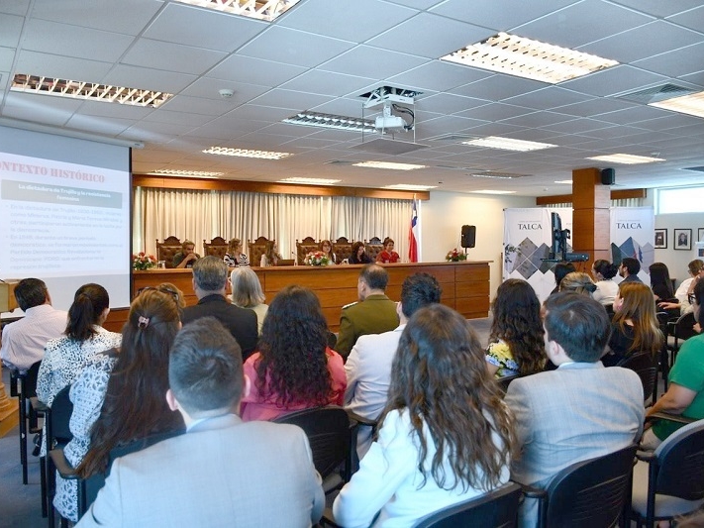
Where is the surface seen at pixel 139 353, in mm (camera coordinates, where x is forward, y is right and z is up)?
(1916, -765, -320)

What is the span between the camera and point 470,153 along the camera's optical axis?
8.08m

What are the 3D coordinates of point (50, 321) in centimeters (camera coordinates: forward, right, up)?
(358, -204, -39)

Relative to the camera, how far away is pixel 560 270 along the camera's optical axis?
5.71m

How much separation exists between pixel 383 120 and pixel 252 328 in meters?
2.42

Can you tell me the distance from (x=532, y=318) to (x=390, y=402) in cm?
149

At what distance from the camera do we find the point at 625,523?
7.08 ft

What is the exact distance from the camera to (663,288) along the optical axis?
655 cm

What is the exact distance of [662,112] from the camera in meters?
5.63

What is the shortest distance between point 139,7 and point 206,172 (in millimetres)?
7276

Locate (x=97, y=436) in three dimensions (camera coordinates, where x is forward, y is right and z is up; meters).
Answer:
(1.82, -0.87, -0.59)

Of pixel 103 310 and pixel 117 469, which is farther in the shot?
pixel 103 310

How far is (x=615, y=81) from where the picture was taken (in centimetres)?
455

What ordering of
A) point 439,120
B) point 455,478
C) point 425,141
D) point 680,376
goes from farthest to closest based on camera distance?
point 425,141
point 439,120
point 680,376
point 455,478

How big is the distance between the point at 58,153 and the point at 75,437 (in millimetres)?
5189

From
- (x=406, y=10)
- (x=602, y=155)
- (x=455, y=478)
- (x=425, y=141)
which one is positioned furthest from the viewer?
(x=602, y=155)

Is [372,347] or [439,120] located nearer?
[372,347]

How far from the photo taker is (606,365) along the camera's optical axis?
12.2 feet

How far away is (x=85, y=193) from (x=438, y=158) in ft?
16.7

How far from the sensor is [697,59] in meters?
4.06

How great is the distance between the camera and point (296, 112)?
555 cm

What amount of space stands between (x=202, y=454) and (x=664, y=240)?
14578 mm

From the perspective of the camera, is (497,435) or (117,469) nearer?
(117,469)
